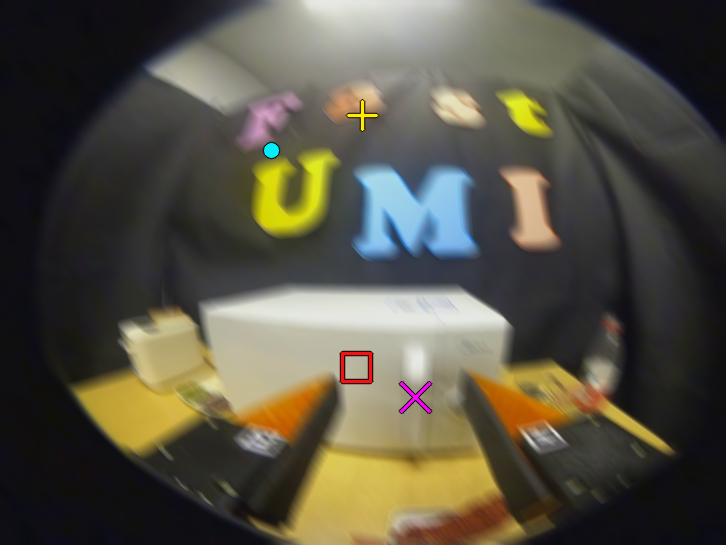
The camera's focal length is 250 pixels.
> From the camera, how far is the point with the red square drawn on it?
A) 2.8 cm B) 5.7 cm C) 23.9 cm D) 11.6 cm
C
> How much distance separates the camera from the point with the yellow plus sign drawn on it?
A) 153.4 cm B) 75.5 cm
B
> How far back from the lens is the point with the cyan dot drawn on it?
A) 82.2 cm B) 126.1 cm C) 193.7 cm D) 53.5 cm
A
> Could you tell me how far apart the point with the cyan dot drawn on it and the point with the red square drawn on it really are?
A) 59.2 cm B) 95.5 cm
B
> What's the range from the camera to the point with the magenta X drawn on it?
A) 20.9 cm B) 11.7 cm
A
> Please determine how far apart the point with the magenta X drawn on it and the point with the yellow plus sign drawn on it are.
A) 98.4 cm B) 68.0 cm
A
